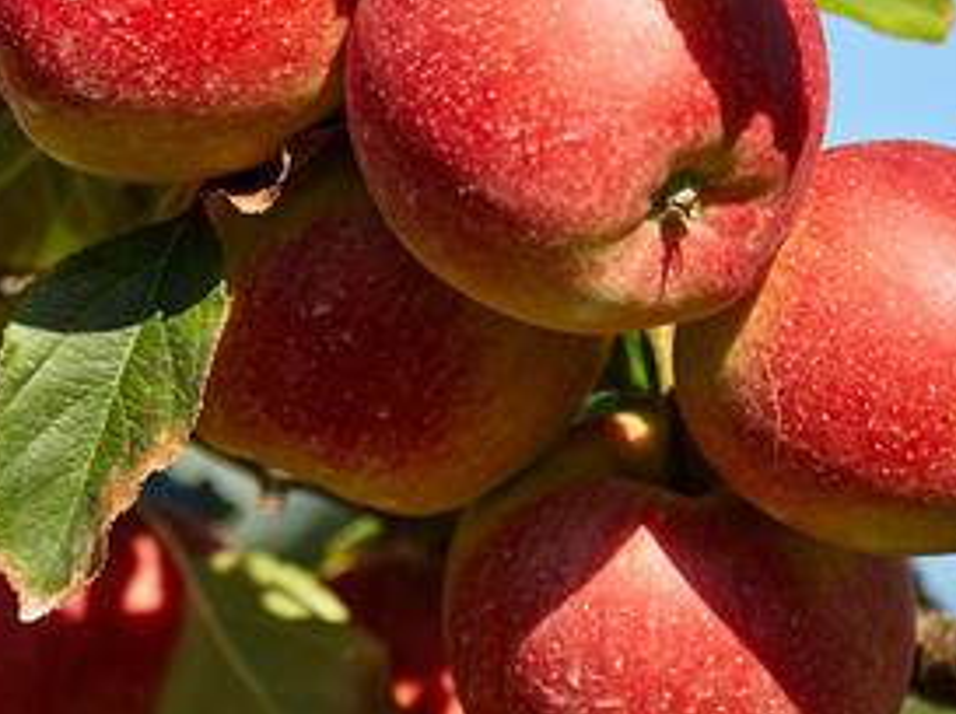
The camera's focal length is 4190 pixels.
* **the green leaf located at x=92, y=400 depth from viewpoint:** 65.9 cm
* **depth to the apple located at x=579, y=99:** 61.6 cm
